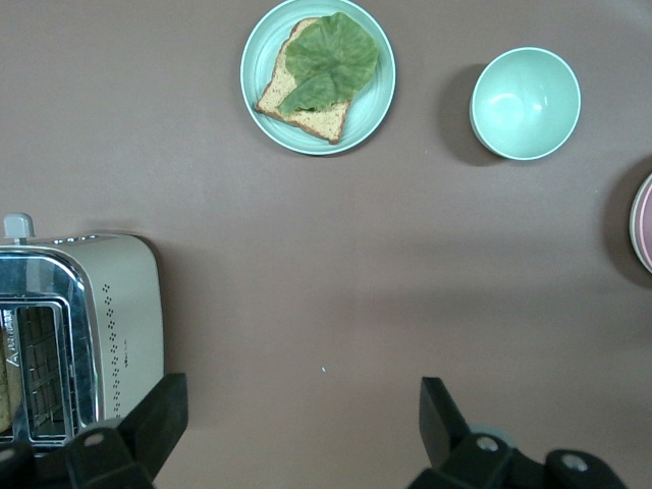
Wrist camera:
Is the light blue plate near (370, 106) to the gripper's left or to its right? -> Right
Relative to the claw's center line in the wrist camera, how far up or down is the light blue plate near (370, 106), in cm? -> Up by 21.9 centimetres
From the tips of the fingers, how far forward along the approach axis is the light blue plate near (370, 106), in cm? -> 38.0 centimetres
